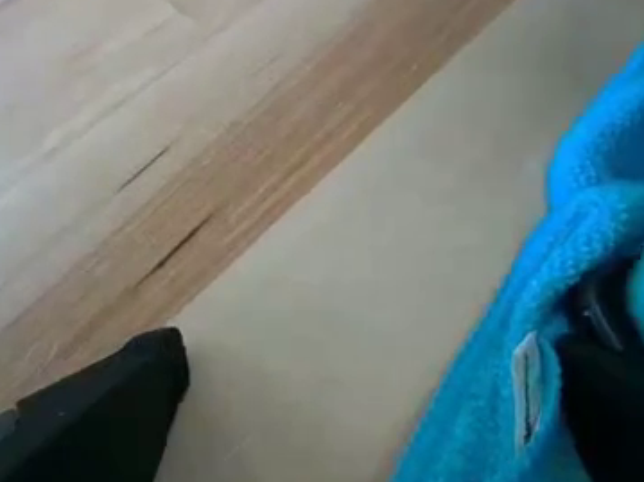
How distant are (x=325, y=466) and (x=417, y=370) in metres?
0.027

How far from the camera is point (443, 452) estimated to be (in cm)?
10.4

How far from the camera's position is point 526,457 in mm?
95

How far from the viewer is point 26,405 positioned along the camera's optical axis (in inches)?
2.92

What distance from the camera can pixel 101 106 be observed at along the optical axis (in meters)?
0.141

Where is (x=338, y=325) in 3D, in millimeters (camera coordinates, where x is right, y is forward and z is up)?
(3, 122, -18)

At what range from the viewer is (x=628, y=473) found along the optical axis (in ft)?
0.280

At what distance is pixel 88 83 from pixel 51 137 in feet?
0.057

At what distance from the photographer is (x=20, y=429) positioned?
0.068m

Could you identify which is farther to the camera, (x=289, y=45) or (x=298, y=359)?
(x=289, y=45)

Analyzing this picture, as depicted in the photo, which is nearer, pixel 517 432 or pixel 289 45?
pixel 517 432

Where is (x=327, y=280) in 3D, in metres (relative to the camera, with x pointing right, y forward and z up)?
(0.001, 0.126, -0.009)

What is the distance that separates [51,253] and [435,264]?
0.084 metres

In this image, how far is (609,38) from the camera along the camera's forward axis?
0.160 metres

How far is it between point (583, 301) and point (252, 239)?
6.8cm

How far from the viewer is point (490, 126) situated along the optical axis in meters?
0.145

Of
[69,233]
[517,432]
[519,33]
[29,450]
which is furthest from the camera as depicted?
[519,33]

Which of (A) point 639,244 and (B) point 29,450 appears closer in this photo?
(B) point 29,450

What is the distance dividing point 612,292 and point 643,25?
96 mm

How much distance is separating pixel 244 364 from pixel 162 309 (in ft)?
0.070

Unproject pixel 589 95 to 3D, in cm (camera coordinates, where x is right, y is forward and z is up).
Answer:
(6.9, 15.1, 3.7)

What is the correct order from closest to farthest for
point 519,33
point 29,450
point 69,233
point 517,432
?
point 29,450 → point 517,432 → point 69,233 → point 519,33

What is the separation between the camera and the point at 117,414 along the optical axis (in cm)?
8.1
